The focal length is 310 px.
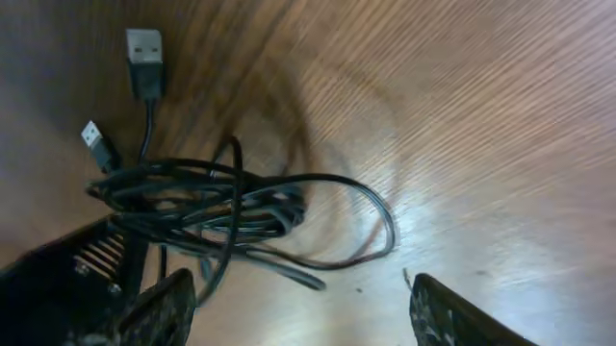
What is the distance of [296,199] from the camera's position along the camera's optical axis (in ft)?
0.579

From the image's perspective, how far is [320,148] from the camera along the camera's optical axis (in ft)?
0.493

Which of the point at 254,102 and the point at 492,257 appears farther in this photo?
the point at 492,257

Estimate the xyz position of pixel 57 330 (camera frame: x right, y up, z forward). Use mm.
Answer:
(-119, -76, 148)

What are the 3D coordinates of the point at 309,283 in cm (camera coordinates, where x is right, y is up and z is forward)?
(0.3, -9.0, 25.1)

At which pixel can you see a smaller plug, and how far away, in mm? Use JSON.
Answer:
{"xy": [94, 135], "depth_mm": 189}

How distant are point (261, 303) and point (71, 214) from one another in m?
0.202

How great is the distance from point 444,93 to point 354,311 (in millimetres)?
211

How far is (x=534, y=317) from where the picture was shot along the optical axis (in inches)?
7.75

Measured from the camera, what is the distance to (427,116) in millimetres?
123

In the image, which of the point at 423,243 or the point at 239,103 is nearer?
the point at 239,103

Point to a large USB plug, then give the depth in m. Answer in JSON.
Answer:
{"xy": [144, 47], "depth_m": 0.135}

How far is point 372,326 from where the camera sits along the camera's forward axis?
276mm

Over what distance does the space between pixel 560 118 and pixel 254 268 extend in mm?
225

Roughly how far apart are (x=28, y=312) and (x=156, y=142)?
0.099 meters

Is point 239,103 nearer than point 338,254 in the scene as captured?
Yes

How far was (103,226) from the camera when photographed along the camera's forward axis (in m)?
0.199

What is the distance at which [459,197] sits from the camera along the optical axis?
0.147m

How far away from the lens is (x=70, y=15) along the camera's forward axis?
13.8 cm
